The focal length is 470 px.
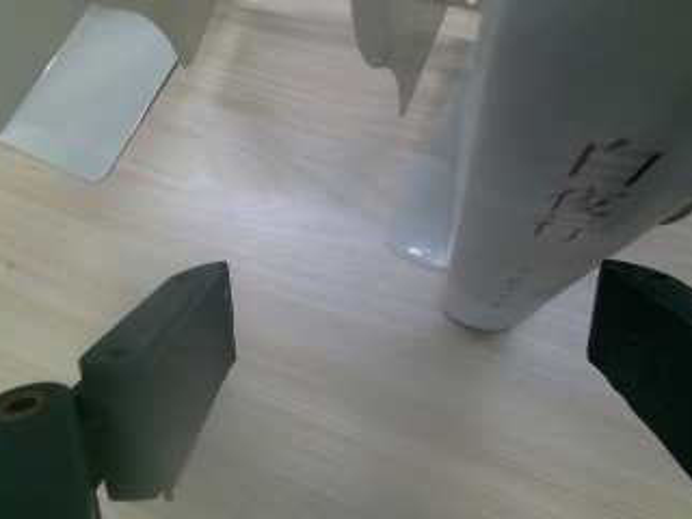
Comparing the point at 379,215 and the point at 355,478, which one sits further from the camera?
the point at 379,215

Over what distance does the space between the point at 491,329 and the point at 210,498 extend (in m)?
0.156

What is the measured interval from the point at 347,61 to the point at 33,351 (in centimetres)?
24.1

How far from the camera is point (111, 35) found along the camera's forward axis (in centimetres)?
31.3

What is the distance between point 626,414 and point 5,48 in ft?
1.298

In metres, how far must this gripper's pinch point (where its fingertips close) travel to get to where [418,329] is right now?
0.126

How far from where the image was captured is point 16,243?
11.16 inches

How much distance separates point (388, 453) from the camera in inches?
8.64

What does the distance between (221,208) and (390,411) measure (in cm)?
14.3

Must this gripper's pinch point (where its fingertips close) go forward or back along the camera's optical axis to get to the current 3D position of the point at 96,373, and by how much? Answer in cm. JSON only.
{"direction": "back", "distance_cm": 4.7}

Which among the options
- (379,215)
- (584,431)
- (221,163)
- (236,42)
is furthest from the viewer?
(236,42)

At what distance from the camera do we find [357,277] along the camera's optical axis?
24.5 cm

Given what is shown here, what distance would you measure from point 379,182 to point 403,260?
4.6 centimetres

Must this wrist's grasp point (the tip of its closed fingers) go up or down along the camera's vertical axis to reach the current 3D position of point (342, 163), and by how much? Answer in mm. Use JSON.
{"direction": "up", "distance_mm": 60}

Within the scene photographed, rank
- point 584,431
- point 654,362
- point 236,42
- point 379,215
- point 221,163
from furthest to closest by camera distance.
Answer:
1. point 236,42
2. point 221,163
3. point 379,215
4. point 584,431
5. point 654,362

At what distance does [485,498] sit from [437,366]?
0.061 metres

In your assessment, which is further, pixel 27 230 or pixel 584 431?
pixel 27 230

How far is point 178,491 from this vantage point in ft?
0.756

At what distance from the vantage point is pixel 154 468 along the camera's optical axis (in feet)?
0.228

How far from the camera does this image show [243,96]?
0.286 metres

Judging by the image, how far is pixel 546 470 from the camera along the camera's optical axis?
0.677 feet

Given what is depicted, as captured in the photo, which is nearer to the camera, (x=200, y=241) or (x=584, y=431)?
(x=584, y=431)

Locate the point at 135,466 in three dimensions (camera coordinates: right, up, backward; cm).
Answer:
(-3.0, -3.0, -6.8)

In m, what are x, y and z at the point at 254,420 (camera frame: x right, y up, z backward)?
(-0.045, -0.079, -0.234)

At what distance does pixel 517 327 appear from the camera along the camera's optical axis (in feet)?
0.738

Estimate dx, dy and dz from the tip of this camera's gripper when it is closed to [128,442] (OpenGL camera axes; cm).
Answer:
(-4.5, -1.9, 4.4)

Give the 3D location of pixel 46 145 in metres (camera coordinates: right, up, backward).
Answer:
(-0.185, 0.070, -0.298)
